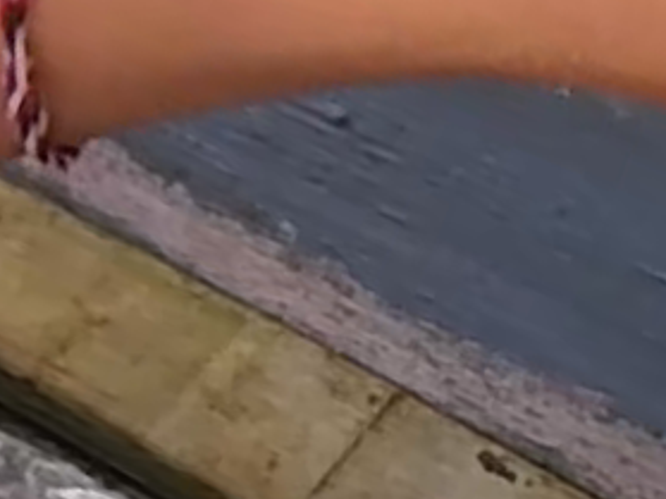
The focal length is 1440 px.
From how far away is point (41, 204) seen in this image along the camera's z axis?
0.451m

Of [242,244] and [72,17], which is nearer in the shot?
[72,17]

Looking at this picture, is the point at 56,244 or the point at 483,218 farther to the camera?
the point at 56,244

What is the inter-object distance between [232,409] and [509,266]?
0.099 meters

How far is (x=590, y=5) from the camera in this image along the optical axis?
15.4 centimetres

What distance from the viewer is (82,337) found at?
41.9 centimetres

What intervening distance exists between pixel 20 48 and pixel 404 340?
0.795 ft

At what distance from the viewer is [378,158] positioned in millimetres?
345

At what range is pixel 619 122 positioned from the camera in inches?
11.19

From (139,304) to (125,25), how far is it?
10.71 inches

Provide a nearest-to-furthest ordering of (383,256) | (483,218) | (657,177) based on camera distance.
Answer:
1. (657,177)
2. (483,218)
3. (383,256)

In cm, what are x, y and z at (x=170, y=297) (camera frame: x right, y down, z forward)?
(-4.7, 1.4, 42.8)

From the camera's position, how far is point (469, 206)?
335mm

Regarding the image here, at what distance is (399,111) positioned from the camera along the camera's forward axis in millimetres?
328

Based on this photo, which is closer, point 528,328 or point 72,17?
point 72,17

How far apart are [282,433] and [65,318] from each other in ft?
0.244

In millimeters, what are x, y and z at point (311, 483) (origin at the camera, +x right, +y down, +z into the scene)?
(-6, 63, 386)

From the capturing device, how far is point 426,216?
349 millimetres

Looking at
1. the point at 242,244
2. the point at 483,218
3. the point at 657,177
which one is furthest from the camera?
the point at 242,244

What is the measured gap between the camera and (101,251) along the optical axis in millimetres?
438

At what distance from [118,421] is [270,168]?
8.5 cm

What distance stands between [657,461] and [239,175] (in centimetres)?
13.2

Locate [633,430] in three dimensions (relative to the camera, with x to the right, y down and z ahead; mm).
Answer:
(77, 46, 360)
